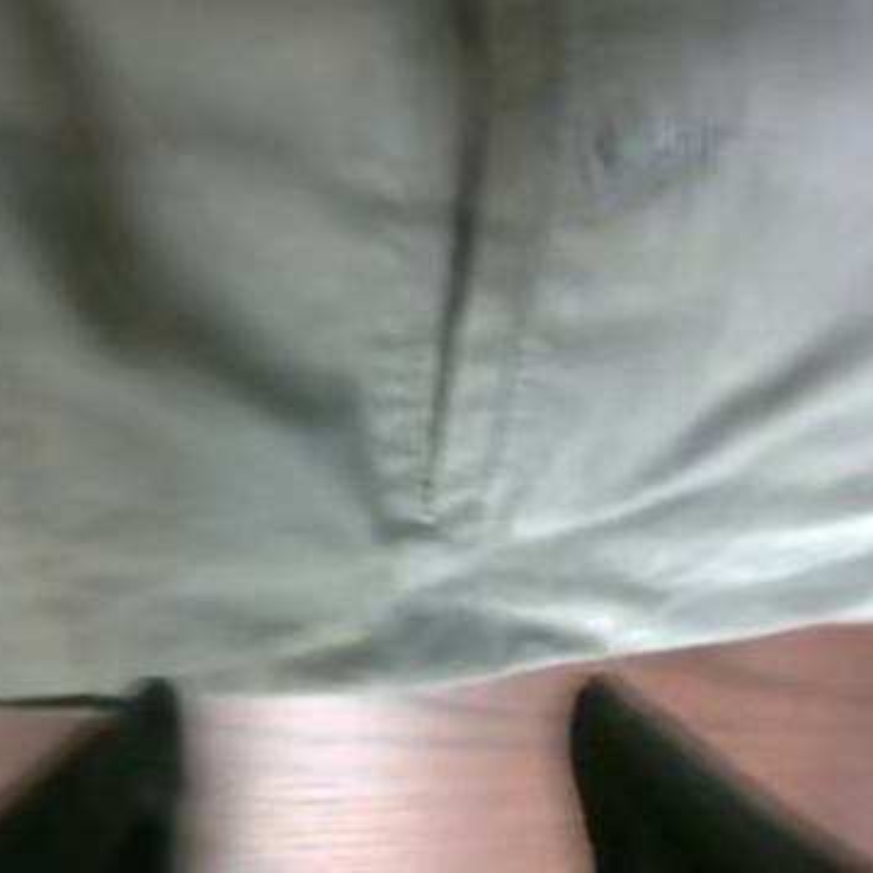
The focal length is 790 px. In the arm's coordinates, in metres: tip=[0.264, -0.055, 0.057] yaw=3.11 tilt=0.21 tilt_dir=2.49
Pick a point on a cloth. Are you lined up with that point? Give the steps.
Cloth: pixel (304, 343)
Going straight down, the gripper lands at: (310, 413)
Gap right in the picture ≈ 0.000 m
Gap up in the picture ≈ 0.015 m
Picture right, in the arm's axes = (cos(yaw), sin(yaw)) = (cos(3.11), sin(3.11)) = (-1.000, 0.032)
Picture up, in the arm's axes = (-sin(yaw), cos(yaw)) = (-0.032, -1.000)
Move = gap right · picture right + gap up · picture up = 0.000 · (-1.000, 0.032) + 0.015 · (-0.032, -1.000) = (0.000, -0.015) m
New position = tip + move = (0.264, -0.055) + (0.000, -0.015) = (0.264, -0.070) m
Distance to move = √(0.000² + (-0.015)²) = 0.015 m
Lined up (within 0.02 m)? 0.015 < 0.02, so yes
